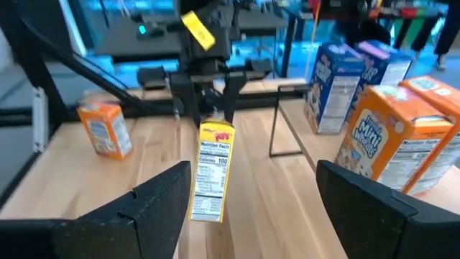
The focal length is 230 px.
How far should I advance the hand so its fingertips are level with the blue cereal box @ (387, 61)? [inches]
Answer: 8.9
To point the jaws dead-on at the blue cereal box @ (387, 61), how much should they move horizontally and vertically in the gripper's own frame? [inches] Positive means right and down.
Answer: (+7.6, -1.3)
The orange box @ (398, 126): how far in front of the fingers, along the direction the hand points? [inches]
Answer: 3.9
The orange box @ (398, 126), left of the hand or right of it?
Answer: right
